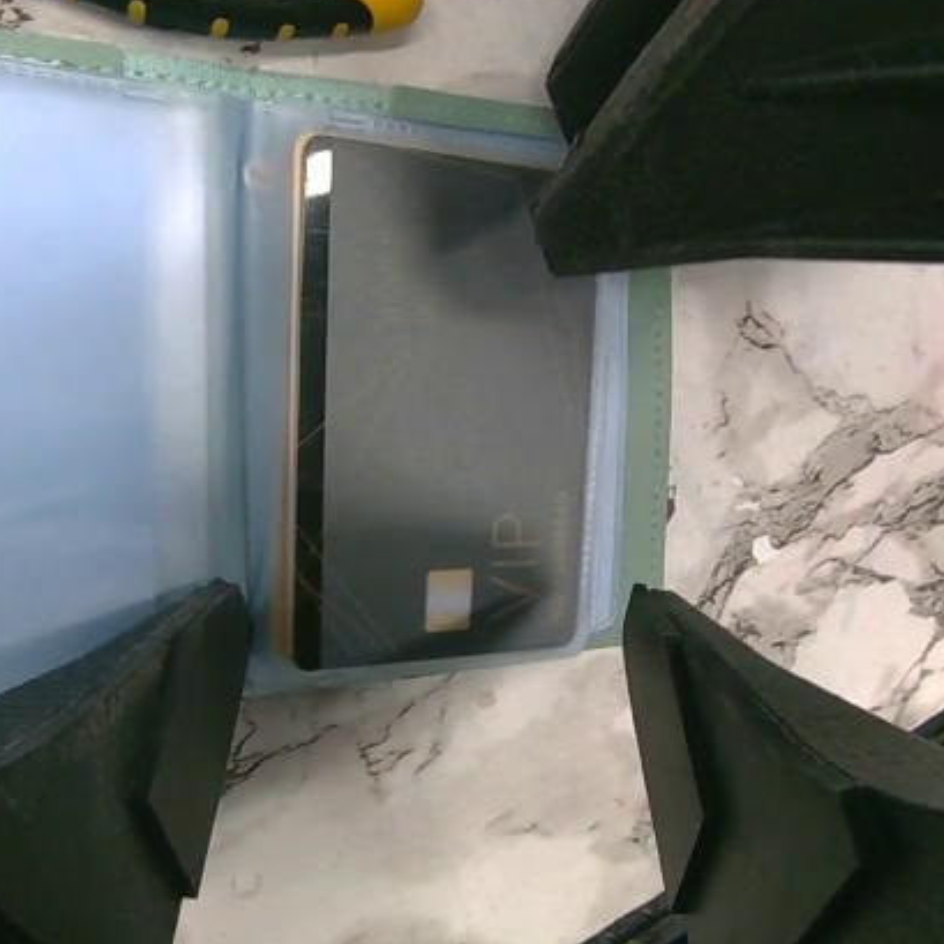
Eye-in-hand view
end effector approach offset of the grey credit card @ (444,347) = 0.033 m
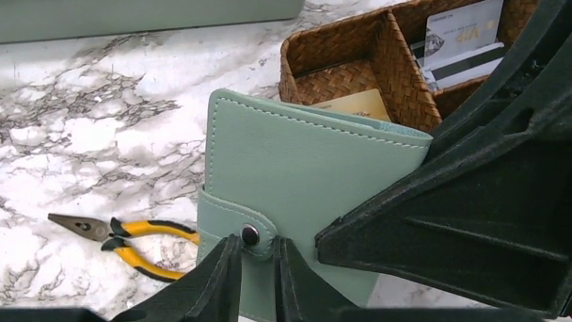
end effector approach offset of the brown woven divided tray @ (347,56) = 0.295 m
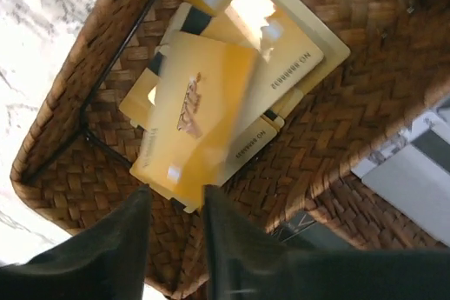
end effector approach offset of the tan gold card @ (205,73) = 0.071 m
